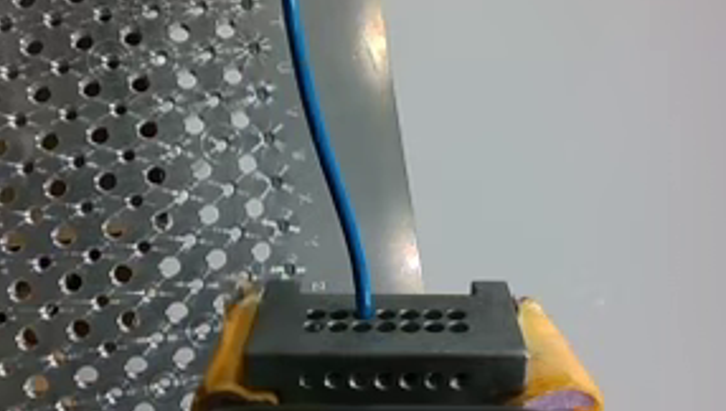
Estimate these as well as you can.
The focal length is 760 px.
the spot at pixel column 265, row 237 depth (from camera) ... 34.0 centimetres
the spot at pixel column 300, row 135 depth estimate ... 34.6 centimetres
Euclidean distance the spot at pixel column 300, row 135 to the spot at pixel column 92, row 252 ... 10.3 centimetres
